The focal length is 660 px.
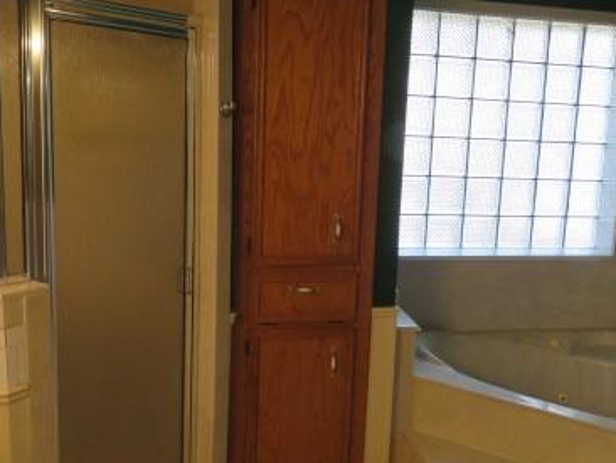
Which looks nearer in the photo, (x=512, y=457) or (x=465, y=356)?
(x=512, y=457)

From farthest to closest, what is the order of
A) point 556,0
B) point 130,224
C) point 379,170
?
point 556,0 → point 379,170 → point 130,224

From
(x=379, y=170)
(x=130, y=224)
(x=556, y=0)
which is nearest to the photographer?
(x=130, y=224)

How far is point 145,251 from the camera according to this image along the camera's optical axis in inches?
84.6

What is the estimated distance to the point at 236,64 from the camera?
233 centimetres

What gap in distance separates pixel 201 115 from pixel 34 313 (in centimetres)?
82

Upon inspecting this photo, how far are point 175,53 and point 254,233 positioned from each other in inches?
27.0

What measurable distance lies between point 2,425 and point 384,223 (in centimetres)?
144

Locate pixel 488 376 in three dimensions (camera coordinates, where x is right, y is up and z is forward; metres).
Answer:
(0.91, -0.72, 3.25)

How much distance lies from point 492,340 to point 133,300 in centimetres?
189

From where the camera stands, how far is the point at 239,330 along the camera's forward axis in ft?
8.19

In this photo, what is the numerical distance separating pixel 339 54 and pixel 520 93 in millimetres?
1379

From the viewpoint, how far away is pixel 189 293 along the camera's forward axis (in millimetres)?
2315

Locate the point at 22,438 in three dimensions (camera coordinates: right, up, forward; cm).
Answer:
(-76, -56, 183)

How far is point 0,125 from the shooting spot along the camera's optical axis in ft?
5.62

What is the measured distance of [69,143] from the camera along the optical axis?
1.90m

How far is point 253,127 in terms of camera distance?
2370 millimetres

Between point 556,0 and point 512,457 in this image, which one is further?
point 556,0

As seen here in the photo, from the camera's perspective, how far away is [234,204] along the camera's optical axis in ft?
7.92

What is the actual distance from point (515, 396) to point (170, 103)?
5.60 feet

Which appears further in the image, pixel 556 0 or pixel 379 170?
pixel 556 0

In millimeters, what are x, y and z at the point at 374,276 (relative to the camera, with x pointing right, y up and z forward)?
(263, -178, 2575)
